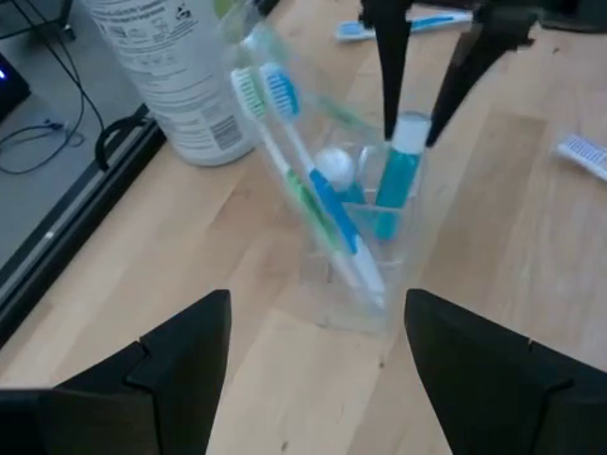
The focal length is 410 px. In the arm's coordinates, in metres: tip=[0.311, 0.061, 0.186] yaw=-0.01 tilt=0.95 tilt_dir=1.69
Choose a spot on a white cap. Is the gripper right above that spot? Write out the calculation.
White cap: pixel (414, 125)
Where the gripper would land: (348, 421)
Offset right in the image: about 0.059 m
Offset up in the image: about 0.146 m
Image right, in the arm's axes = (cos(yaw), sin(yaw)) = (cos(-0.01), sin(-0.01)) = (1.000, -0.010)
Image up, in the arm's axes = (-sin(yaw), cos(yaw)) = (0.010, 1.000)
Move = offset right * image right + offset up * image up = 0.059 * (1.000, -0.010) + 0.146 * (0.010, 1.000) = (0.060, 0.145) m
Goal = tip + move = (0.311, 0.061) + (0.060, 0.145) = (0.371, 0.206) m
Distance to move = sqrt(0.060^2 + 0.145^2) = 0.157 m
Lined up (within 0.02 m)? 0.157 >= 0.02, so no
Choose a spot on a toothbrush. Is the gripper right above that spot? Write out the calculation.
Toothbrush: pixel (281, 90)
Where the gripper would land: (348, 421)
Offset right in the image: about -0.015 m
Offset up in the image: about 0.147 m
Image right, in the arm's axes = (cos(yaw), sin(yaw)) = (cos(-0.01), sin(-0.01)) = (1.000, -0.010)
Image up, in the arm's axes = (-sin(yaw), cos(yaw)) = (0.010, 1.000)
Move = offset right * image right + offset up * image up = -0.015 * (1.000, -0.010) + 0.147 * (0.010, 1.000) = (-0.014, 0.147) m
Goal = tip + move = (0.311, 0.061) + (-0.014, 0.147) = (0.297, 0.208) m
Distance to move = sqrt((-0.014)^2 + 0.147^2) = 0.148 m
Lined up (within 0.02 m)? 0.148 >= 0.02, so no
